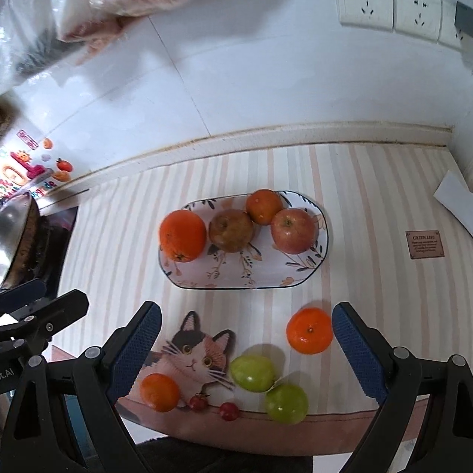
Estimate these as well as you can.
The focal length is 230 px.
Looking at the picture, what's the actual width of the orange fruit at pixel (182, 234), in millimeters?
~71 millimeters

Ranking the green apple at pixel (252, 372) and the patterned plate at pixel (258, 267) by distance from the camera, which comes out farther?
the patterned plate

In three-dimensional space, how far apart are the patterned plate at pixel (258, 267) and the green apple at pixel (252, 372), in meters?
~0.154 meters

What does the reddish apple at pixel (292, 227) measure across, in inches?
~2.4 inches

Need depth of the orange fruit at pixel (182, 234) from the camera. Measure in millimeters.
~322 millimeters

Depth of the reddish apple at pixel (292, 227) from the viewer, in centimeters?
~29.3 centimeters

